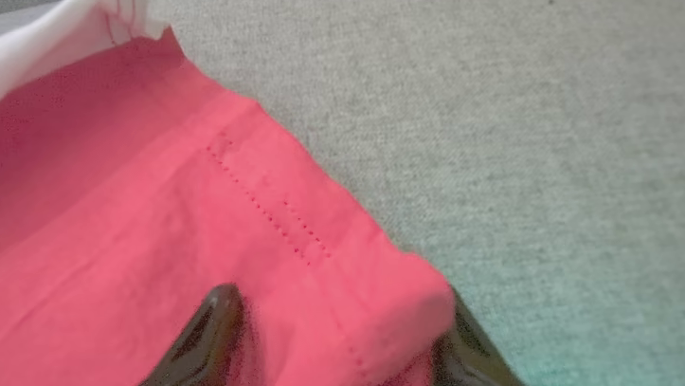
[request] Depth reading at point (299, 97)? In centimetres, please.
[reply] 12.5 cm.
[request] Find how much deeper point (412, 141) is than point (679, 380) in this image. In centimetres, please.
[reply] 3.3 cm.
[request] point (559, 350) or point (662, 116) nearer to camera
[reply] Point (559, 350) sits closer.
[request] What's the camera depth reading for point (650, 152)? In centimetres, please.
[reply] About 10.7 cm.
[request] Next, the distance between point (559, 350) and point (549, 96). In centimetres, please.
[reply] Looks like 6.3 cm.
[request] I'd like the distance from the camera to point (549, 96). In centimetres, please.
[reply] Roughly 11.8 cm.
